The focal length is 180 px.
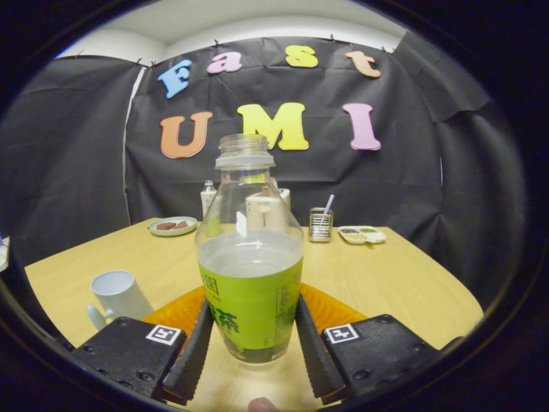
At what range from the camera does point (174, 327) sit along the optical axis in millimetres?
70

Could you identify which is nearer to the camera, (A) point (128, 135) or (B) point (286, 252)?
(B) point (286, 252)

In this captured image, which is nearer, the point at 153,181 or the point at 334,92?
the point at 334,92

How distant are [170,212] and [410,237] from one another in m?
1.257

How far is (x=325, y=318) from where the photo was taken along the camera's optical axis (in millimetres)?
89

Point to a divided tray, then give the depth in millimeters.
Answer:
(362, 234), 547 millimeters

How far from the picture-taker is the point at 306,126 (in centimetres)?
75.9

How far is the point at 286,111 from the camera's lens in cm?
76.0

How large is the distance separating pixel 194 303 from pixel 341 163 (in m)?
0.797

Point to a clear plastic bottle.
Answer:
(250, 269)

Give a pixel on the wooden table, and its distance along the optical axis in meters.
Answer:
(388, 274), 0.314 meters

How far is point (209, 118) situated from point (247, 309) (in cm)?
96.5

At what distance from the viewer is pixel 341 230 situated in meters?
0.598

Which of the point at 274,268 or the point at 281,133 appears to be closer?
the point at 274,268

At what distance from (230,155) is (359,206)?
786 millimetres

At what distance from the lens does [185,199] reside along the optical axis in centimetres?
84.9

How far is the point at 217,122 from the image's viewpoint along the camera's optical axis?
0.798 metres

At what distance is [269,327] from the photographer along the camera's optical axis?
98 millimetres

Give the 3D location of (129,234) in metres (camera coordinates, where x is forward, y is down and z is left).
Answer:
(0.575, 0.135, 0.592)

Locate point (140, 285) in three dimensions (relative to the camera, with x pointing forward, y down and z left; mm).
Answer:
(271, 190, 273)

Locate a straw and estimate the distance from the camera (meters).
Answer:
[329, 203], 0.616 meters

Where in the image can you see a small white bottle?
(208, 197)

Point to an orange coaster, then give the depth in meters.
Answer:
[333, 312], 0.095 meters
